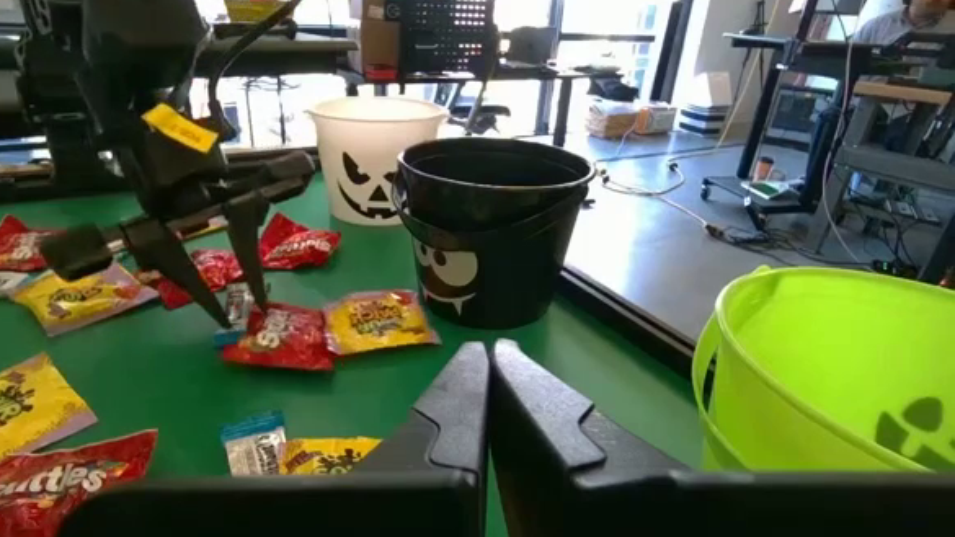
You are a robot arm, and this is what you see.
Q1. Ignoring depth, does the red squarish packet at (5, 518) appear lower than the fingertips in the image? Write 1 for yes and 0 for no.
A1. 1

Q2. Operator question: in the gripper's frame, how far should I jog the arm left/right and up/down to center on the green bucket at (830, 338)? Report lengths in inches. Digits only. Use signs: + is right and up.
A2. [7.0, -2.5]

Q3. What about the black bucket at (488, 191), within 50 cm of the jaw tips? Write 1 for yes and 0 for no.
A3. 1

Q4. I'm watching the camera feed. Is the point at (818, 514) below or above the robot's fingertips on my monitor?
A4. below

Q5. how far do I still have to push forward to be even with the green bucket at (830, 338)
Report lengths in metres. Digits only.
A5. 0.134

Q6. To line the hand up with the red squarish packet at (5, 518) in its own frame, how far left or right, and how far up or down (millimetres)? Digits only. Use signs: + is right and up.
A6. [-197, -120]

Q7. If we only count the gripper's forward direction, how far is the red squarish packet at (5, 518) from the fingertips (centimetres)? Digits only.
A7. 7.7

